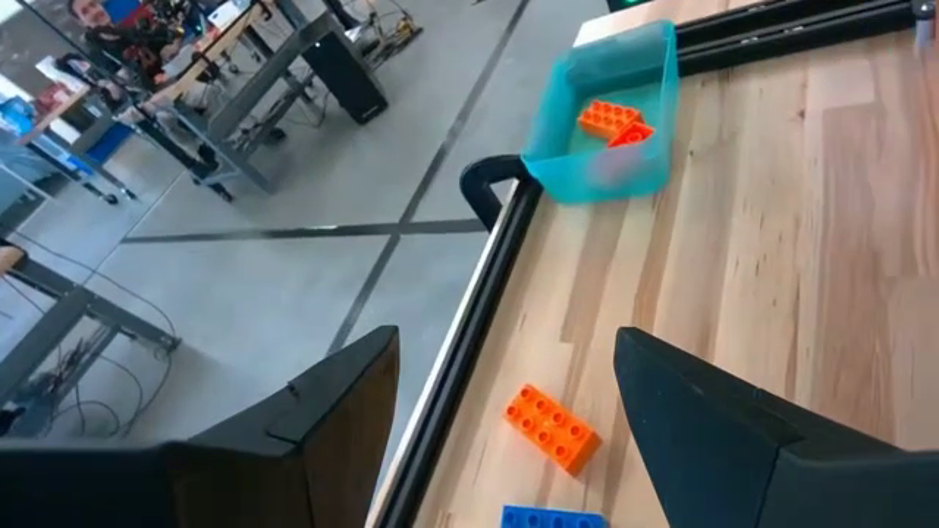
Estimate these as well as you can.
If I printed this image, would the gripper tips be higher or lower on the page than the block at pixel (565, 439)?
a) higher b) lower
a
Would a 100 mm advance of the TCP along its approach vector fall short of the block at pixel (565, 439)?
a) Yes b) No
a
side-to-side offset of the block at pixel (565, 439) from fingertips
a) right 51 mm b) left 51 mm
a
